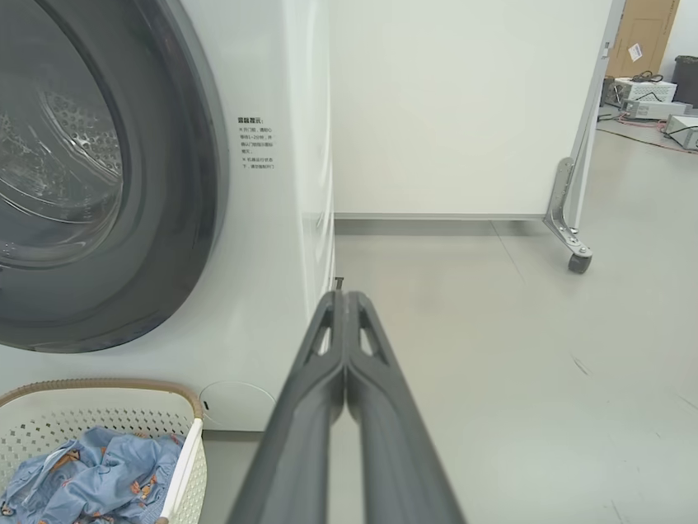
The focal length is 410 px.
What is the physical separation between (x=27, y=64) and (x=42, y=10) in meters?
0.053

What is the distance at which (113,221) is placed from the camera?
36.2 centimetres

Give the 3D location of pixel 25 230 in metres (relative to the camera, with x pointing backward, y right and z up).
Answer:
(-0.375, -0.315, 0.031)

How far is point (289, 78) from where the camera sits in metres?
0.323

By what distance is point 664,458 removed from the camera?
22.67 inches

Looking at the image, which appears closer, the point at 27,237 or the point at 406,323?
the point at 27,237

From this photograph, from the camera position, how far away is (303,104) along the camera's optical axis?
36.8 centimetres

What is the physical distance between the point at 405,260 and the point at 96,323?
0.753m

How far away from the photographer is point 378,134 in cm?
95.3

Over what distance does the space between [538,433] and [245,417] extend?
42.8 cm

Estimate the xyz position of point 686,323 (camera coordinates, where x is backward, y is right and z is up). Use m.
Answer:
(-0.829, 0.673, -0.122)

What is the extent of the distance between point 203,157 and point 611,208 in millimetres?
1354

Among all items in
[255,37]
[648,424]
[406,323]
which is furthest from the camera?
[406,323]

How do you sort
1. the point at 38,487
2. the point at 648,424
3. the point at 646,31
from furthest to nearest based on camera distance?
1. the point at 646,31
2. the point at 648,424
3. the point at 38,487

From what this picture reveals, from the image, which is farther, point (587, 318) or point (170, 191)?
point (587, 318)

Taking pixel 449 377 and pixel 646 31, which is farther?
pixel 646 31

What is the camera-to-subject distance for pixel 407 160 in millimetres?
988

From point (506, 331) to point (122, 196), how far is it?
2.320 feet

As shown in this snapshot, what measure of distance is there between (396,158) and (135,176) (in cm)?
73.8

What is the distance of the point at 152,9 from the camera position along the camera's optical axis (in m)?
0.261

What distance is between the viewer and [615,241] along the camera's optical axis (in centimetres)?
111.7

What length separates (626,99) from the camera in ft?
7.568

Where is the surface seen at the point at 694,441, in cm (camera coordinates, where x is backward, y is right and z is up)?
(-60.0, 50.3, -26.1)
